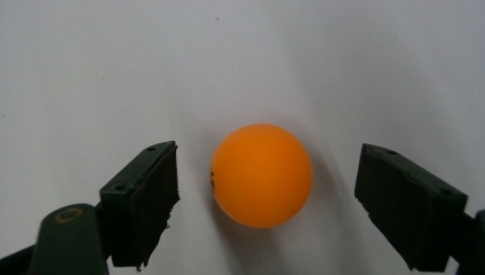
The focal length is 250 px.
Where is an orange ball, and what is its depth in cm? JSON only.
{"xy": [261, 174], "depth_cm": 8.5}
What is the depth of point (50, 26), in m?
0.139
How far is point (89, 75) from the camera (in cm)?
13.3
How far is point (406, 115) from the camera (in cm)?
12.0
